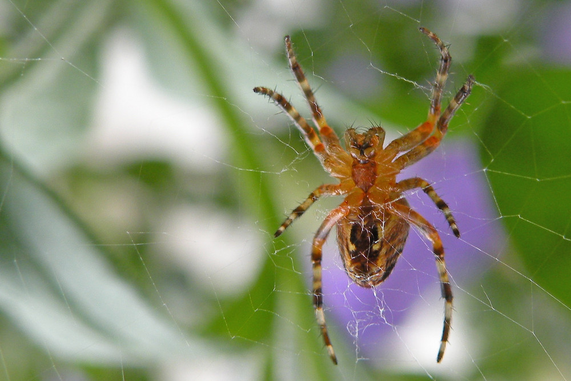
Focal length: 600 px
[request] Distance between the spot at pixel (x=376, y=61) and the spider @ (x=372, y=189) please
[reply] 0.018 meters
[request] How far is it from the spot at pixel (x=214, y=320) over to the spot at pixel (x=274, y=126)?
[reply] 0.020 meters
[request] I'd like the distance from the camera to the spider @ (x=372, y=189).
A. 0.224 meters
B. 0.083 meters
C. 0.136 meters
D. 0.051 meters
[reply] D
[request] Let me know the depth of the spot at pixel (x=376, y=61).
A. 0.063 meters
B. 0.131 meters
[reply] A
